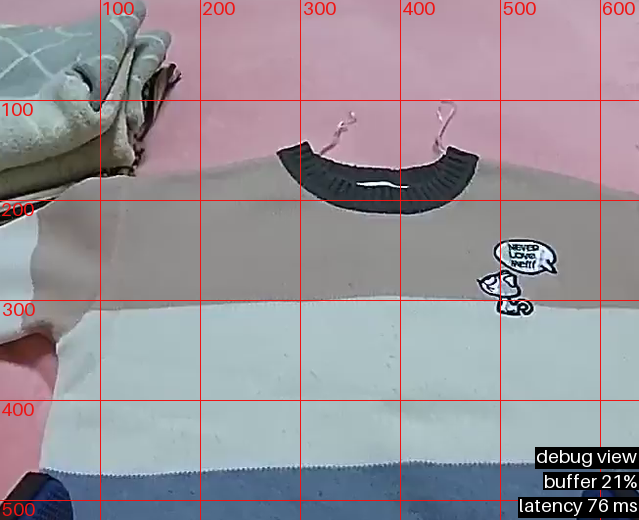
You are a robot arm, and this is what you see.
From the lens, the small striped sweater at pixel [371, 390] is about 37.2 centimeters away.
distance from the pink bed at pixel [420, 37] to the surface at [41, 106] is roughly 46.2 centimeters
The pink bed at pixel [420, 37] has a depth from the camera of 72.1 centimeters.
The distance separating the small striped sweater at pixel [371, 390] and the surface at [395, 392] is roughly 1.6 centimeters.
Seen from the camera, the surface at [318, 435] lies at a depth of 35.2 centimeters.
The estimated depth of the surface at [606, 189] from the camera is 49.4 centimeters.
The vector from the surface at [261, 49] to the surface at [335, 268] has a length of 39.2 centimeters.
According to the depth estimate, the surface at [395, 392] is 37.1 centimeters from the camera.
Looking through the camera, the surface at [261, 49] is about 71.7 centimeters away.
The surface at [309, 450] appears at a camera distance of 34.4 centimeters.
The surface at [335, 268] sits 44.4 centimeters from the camera.
